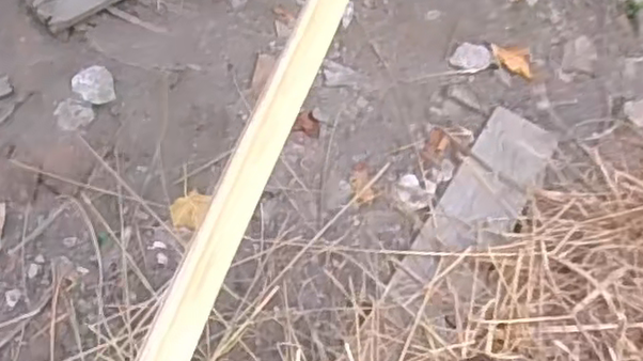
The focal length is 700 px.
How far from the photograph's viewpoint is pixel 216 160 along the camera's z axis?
1.004m

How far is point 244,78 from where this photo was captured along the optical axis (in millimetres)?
1084

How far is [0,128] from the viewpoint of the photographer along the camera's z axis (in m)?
0.938

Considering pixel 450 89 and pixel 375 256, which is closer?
pixel 375 256

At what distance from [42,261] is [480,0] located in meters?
0.846

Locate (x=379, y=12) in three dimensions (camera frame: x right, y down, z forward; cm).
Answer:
(9.1, -27.8, 120.6)

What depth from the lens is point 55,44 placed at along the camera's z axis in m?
1.011

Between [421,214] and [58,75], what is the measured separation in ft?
1.839

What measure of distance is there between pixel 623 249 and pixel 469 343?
268 mm

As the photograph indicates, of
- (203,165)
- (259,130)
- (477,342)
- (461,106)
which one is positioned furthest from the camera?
(461,106)

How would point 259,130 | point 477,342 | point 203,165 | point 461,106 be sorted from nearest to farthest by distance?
point 259,130 → point 477,342 → point 203,165 → point 461,106

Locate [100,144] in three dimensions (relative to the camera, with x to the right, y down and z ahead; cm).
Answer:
(-31.4, -5.1, 96.6)

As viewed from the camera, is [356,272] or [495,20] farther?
[495,20]

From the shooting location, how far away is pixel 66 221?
90.9 centimetres

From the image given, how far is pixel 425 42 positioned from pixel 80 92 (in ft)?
1.876

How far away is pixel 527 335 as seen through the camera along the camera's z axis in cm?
89.8

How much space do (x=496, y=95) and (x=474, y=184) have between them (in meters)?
0.191

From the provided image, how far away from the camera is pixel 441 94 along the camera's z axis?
3.814ft

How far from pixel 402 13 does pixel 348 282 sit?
0.512m

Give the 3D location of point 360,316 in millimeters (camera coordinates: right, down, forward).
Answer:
(45, 169, 881)

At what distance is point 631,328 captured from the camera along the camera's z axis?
913 mm

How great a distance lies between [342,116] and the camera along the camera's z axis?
3.494ft
